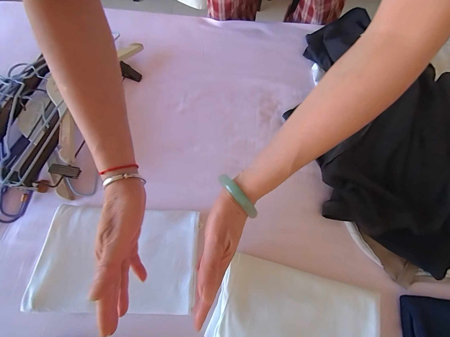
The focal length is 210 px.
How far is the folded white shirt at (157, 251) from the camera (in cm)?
34.0
